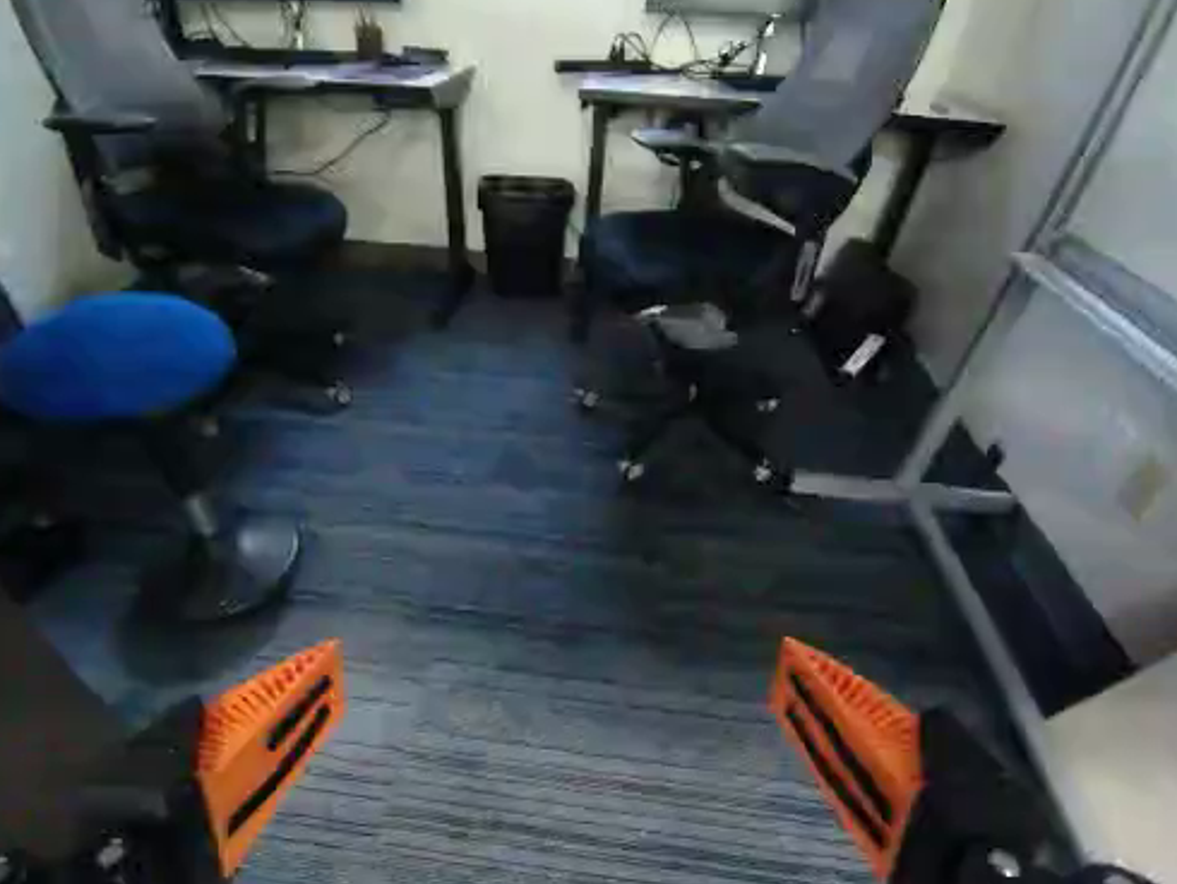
* **larger camera distance the blue stool at (118, 366) or the bin at (527, 236):** The bin.
* **the bin at (527, 236) width:** 0.31 m.
